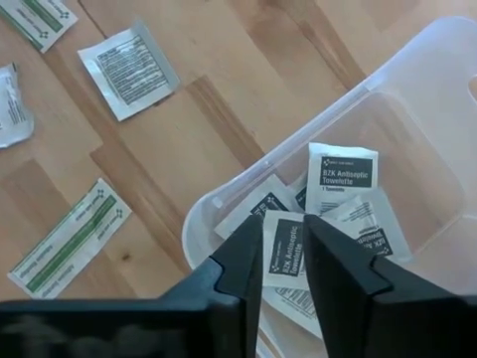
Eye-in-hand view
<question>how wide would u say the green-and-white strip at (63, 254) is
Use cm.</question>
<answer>3.2cm wide.</answer>
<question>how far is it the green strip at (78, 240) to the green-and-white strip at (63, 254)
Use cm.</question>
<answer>My estimate is 1.3cm.</answer>
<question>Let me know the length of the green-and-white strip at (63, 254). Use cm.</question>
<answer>8.7cm.</answer>
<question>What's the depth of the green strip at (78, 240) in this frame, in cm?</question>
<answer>Somewhere near 22.0cm.</answer>
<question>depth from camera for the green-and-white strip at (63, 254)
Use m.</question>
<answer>Estimated at 0.219m.</answer>
